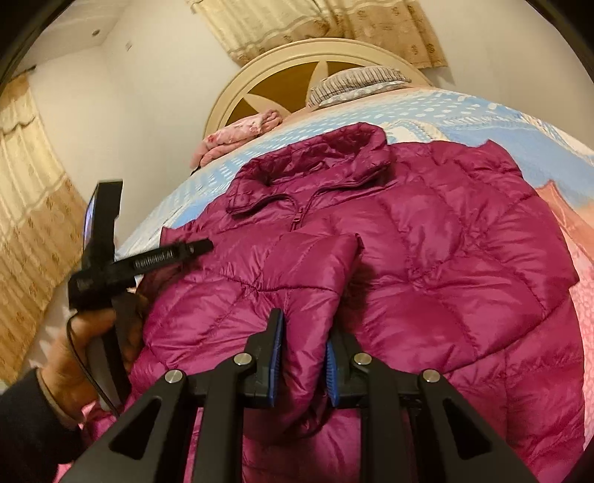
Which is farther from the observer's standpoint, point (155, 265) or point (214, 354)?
point (155, 265)

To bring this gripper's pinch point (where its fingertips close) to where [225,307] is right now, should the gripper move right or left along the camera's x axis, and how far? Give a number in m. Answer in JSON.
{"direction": "left", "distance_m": 0.050}

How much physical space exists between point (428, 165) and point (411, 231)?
0.111 m

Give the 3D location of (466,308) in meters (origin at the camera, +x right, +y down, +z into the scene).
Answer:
(0.084, 0.027, 0.091)

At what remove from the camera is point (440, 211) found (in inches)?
5.36

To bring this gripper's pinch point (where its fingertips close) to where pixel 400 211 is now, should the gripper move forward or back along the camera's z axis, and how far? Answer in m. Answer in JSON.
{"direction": "forward", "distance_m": 0.026}

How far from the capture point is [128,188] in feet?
4.890

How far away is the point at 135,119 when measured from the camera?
1.507m

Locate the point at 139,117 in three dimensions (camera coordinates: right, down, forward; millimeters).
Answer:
(-1583, -1355, 1506)

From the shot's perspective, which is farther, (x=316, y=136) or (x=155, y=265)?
(x=316, y=136)

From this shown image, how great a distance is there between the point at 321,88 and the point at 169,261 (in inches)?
52.23

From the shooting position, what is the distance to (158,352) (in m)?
0.140

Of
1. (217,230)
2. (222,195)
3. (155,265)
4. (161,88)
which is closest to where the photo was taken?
(155,265)

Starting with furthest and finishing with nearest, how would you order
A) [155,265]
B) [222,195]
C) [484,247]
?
[222,195]
[155,265]
[484,247]

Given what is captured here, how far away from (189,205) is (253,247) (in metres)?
0.465

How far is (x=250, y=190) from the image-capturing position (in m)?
0.288

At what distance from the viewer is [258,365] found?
7.5cm

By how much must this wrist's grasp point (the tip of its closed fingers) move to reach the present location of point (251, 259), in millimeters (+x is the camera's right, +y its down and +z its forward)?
(-38, -34, 40)

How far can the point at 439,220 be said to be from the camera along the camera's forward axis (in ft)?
0.438

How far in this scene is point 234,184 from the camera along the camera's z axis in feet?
0.982

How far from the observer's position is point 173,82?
128.3 centimetres

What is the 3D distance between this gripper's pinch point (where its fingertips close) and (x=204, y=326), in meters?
0.065

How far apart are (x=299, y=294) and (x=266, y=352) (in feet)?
0.122

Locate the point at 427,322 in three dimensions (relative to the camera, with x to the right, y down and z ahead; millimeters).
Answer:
(63, 33, 96)

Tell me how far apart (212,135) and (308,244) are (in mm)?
1292

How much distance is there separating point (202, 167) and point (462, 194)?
1.377m

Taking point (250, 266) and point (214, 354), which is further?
point (250, 266)
